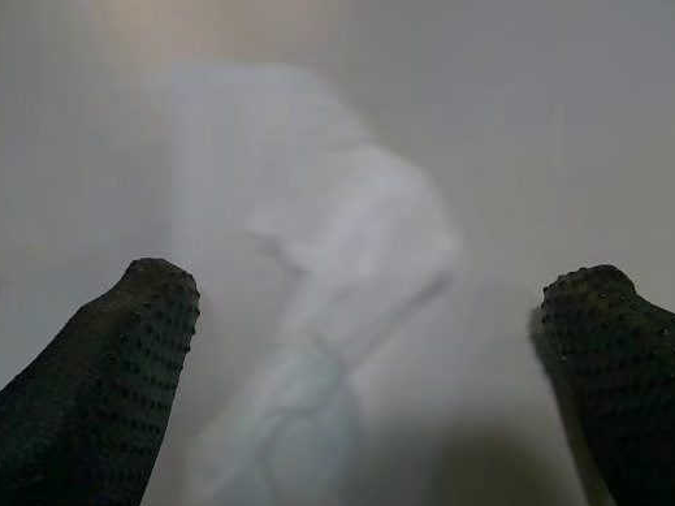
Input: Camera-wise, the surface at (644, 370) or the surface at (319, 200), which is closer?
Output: surface at (644, 370)
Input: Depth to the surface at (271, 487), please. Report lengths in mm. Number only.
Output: 84
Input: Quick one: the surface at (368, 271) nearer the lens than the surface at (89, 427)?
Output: No
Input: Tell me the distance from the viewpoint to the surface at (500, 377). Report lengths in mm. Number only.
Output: 96
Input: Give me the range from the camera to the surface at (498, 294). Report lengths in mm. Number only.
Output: 106
